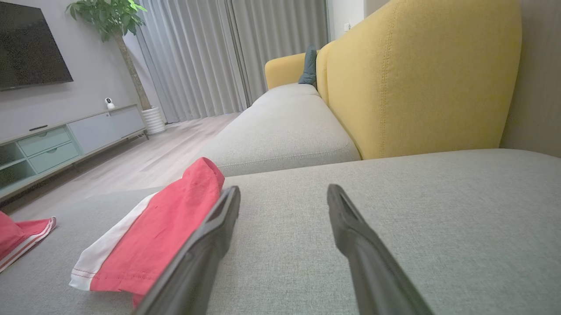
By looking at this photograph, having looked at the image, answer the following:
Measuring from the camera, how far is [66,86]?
2.253m

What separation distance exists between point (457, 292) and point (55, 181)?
2914mm

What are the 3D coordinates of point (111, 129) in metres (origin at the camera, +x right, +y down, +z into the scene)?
(-1.912, -0.519, 2.387)

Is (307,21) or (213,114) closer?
(307,21)

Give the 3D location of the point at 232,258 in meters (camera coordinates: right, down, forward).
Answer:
(-0.054, 0.092, 0.238)

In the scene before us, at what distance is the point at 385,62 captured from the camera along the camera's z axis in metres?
0.458

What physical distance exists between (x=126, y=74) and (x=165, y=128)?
3.009ft

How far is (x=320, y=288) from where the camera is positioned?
191 mm

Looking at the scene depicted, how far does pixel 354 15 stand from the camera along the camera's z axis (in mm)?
1723

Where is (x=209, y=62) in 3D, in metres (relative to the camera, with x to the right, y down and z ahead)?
(-1.157, -1.839, 3.477)

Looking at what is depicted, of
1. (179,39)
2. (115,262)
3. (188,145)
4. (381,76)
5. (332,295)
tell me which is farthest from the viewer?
(179,39)

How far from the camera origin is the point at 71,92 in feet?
7.566

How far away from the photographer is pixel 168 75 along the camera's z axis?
3630 mm

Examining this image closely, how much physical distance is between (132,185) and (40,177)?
910 millimetres

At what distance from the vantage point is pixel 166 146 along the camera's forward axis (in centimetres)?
242.1

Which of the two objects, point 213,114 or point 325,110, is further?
point 213,114

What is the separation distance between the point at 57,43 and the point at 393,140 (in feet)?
11.264

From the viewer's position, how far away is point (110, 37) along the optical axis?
2.869 meters

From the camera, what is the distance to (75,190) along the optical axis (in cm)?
167.0

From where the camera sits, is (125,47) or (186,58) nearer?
(125,47)

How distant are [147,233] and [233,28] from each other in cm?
383.2

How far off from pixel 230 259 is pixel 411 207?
0.224 m

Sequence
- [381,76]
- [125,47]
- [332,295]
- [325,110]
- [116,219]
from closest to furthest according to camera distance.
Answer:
[332,295] → [116,219] → [381,76] → [325,110] → [125,47]
